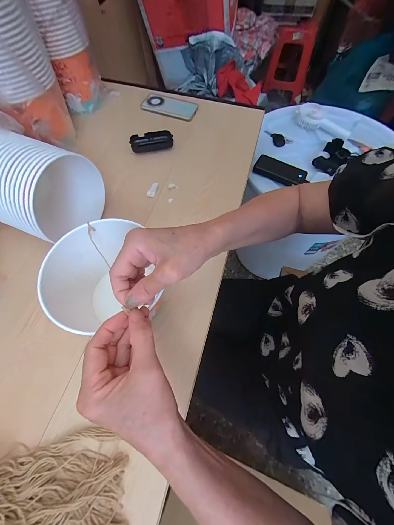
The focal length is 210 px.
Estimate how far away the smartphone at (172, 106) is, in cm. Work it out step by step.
Edge pixels: (143, 100), (195, 113)
Actual size across the line of sight ≈ 16.2 cm
Size in pixels = √((195 − 143)² + (113 − 100)²) = 54 px
Distance from the camera = focal length × actual size ÷ size in pixels = 210 × 16.2 ÷ 54 = 63.0 cm
